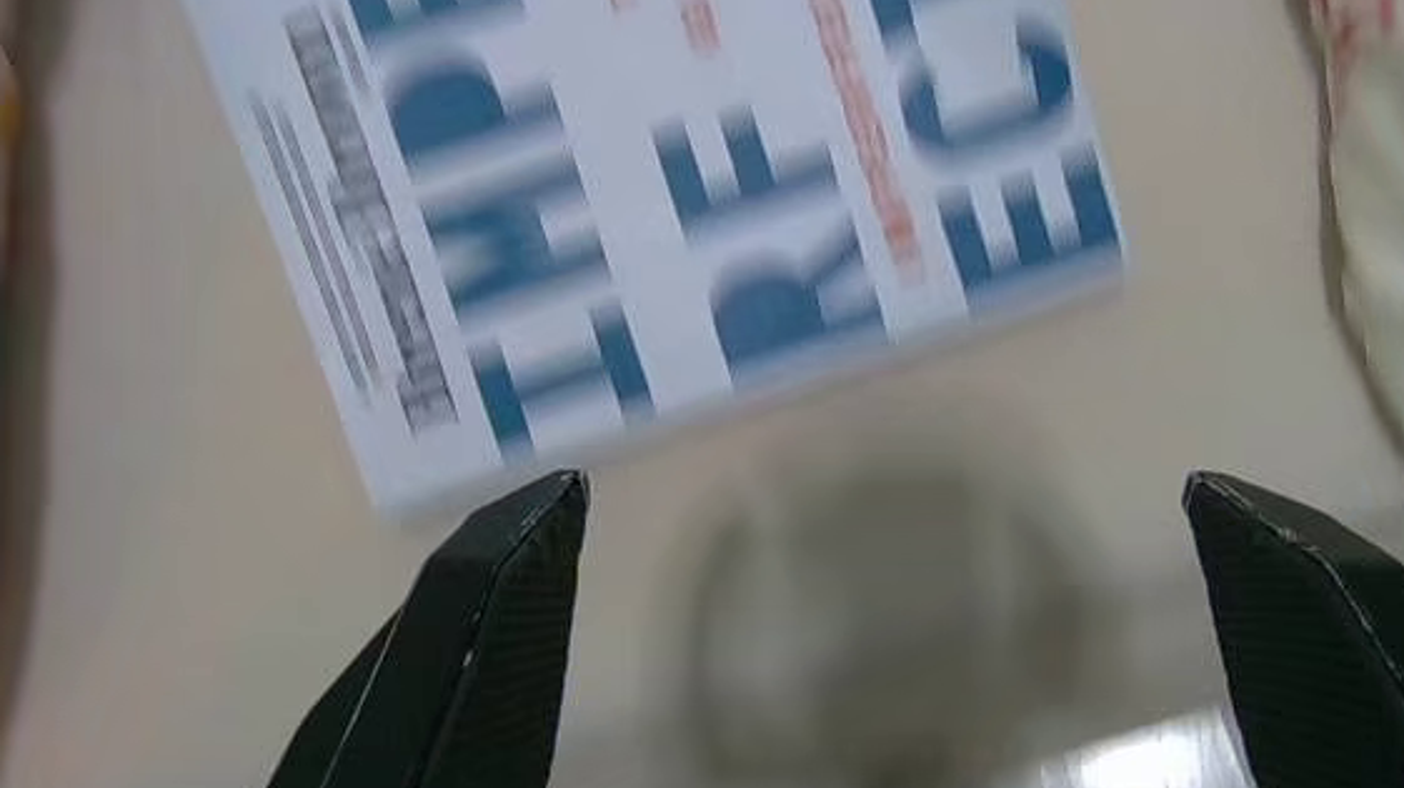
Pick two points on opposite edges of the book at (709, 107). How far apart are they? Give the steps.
Real size ~ 20.5 cm
Opposite edges: (274, 232), (1063, 6)
Apparent size = sqrt((1063 - 274)**2 + (232 - 6)**2) = 821 px
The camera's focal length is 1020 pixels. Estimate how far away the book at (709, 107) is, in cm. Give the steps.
Distance = focal length * real size / apparent size = 1020 * 20.5 / 821 = 25.5 cm
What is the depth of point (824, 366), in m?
0.262
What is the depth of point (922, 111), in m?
0.257
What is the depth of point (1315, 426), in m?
0.256
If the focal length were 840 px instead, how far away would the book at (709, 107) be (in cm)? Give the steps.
Distance = focal length * real size / apparent size = 840 * 20.5 / 821 = 21.0 cm
